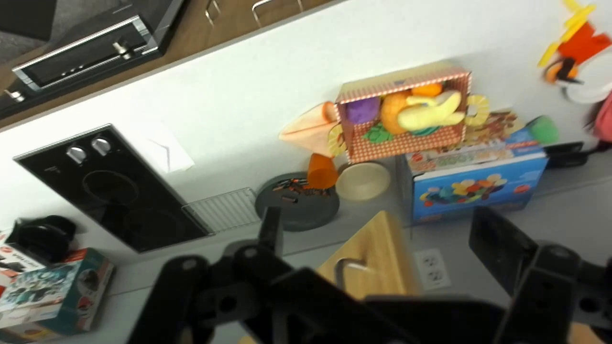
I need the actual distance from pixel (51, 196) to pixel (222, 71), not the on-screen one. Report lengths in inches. 26.6 inches
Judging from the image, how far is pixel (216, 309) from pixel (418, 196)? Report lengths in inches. 29.5 inches
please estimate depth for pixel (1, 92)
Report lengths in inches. 43.1 inches
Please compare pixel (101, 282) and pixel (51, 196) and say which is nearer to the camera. pixel (51, 196)
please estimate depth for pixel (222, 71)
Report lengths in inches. 30.0 inches
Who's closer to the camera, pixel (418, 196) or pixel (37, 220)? pixel (418, 196)
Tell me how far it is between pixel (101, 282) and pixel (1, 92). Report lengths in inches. 27.1 inches
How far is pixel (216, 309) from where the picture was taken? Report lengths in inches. 4.5 inches
